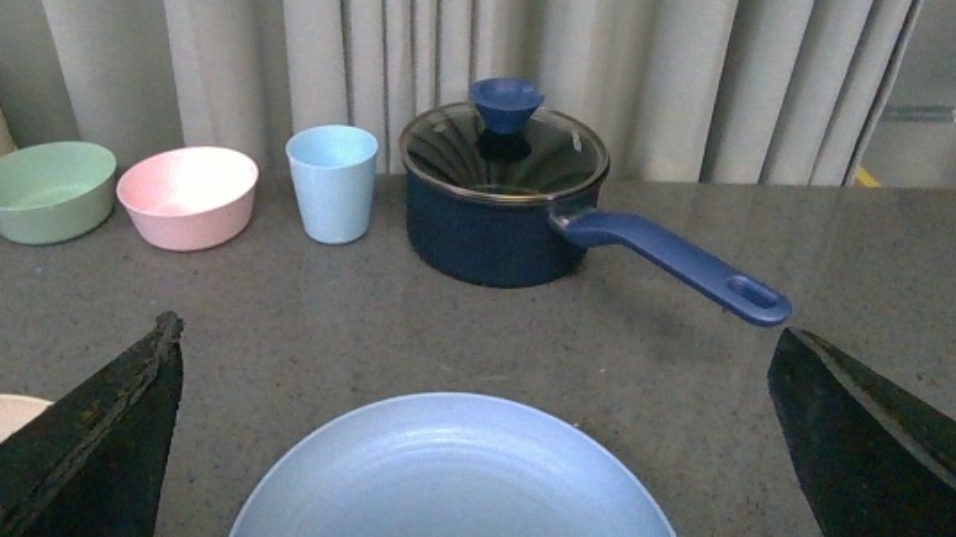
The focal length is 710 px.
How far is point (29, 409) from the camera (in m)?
0.395
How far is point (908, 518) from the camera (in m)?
0.076
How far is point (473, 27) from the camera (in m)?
0.634
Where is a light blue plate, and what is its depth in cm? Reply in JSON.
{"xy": [455, 511], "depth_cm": 37.5}
